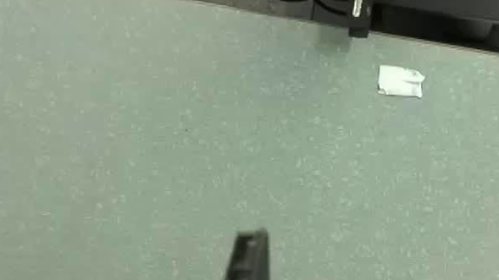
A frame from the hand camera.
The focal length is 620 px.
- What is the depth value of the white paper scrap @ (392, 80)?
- 57.4 cm
